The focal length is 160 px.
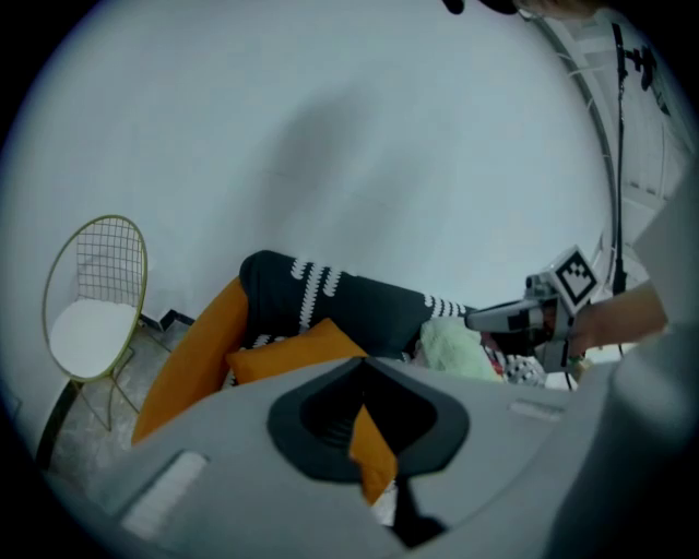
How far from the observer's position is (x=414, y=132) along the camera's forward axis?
0.47 m

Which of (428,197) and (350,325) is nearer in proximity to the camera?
(428,197)

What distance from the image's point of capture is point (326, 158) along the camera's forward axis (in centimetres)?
49.3

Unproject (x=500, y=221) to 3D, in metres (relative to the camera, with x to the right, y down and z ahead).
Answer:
(0.748, -0.294, 0.666)

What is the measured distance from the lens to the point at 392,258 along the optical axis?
70.9 cm

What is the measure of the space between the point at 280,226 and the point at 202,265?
422 mm

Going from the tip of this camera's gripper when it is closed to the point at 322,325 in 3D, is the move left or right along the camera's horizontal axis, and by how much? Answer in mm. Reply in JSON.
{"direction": "left", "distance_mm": 138}

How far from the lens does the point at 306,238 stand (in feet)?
2.05

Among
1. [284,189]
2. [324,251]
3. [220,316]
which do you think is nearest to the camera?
[220,316]

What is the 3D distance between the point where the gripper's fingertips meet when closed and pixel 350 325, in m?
0.65

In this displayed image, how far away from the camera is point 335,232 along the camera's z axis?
628 mm

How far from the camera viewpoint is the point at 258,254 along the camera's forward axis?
594 millimetres

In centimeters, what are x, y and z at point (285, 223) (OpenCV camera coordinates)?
(-26.9, -20.9, 58.5)

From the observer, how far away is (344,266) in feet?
2.31

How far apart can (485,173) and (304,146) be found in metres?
0.76

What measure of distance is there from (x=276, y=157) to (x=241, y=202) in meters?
0.21

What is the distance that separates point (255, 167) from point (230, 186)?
11.6 cm

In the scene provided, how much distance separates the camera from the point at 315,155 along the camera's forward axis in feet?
1.58

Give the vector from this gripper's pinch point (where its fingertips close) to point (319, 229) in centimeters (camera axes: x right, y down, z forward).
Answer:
(-14.9, -24.0, 50.5)

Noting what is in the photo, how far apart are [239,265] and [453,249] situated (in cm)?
98.3

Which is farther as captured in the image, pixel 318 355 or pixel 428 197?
pixel 428 197

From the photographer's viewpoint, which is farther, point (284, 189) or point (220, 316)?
point (284, 189)

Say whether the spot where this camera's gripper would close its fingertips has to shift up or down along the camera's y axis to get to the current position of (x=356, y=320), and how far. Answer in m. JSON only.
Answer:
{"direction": "down", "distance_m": 0.141}

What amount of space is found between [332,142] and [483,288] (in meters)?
1.09

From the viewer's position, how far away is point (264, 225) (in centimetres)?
57.4

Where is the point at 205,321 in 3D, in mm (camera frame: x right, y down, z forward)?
(-437, 128, 374)

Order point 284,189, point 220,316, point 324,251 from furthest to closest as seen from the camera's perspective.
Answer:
point 324,251 → point 284,189 → point 220,316
